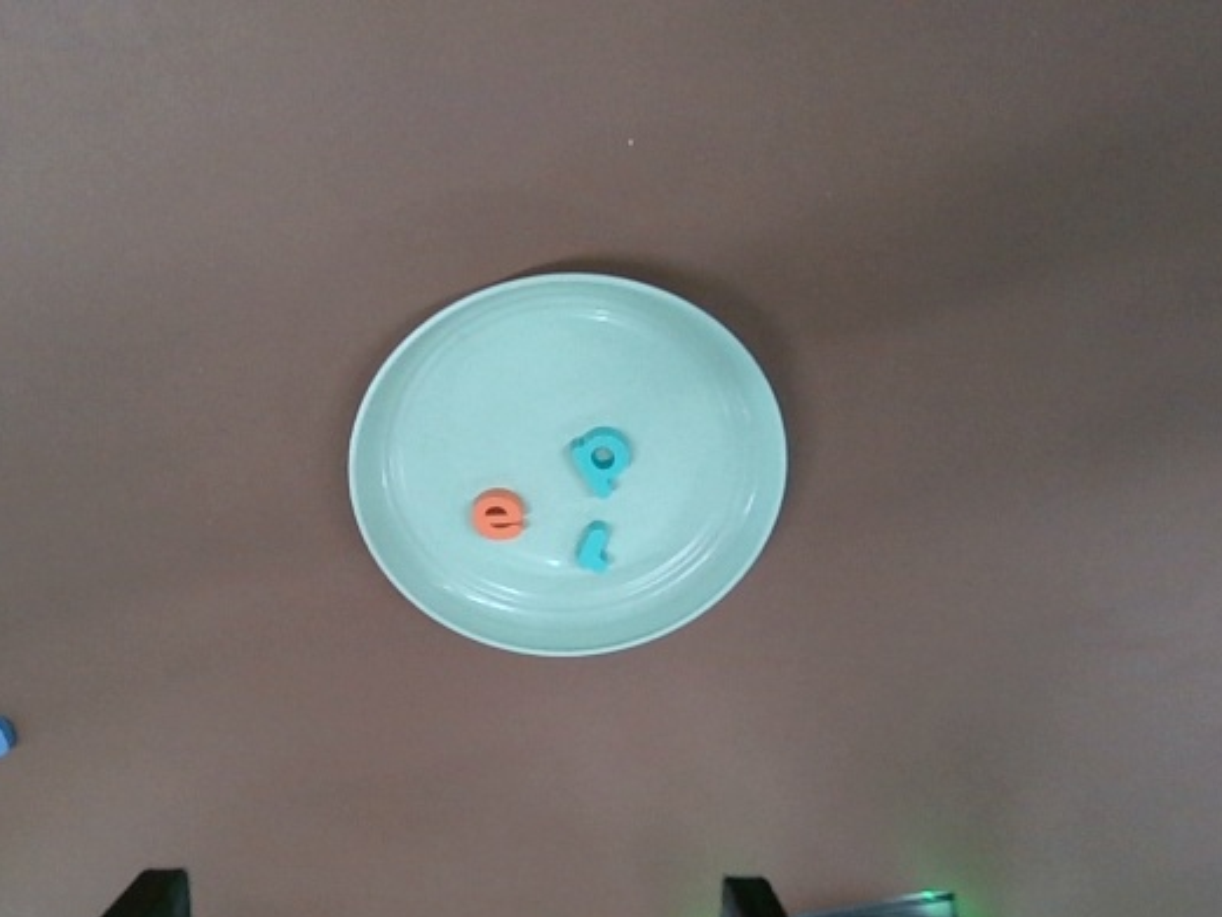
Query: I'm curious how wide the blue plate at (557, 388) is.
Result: 19.8 cm
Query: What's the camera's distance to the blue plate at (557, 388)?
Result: 41.0 cm
